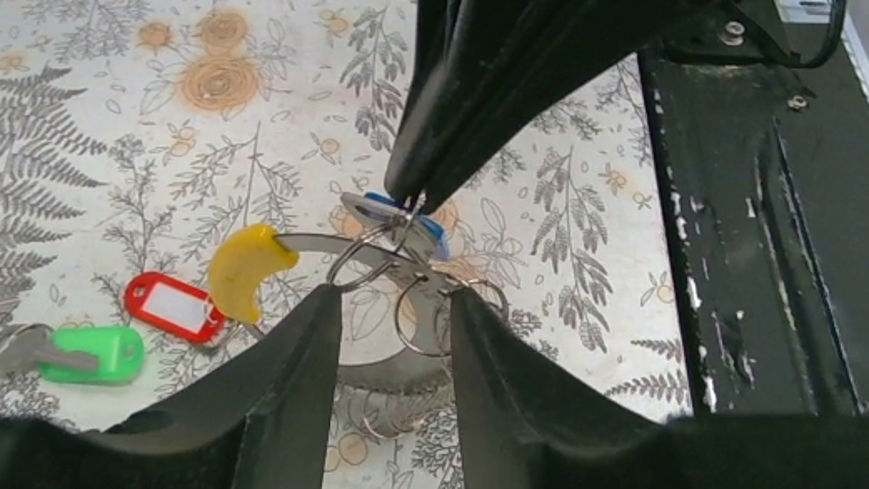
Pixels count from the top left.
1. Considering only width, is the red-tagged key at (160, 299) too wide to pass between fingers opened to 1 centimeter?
Yes
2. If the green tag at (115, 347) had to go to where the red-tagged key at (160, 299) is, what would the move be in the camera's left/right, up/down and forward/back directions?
Right 1.2 centimeters, up 1.8 centimeters and forward 1.9 centimeters
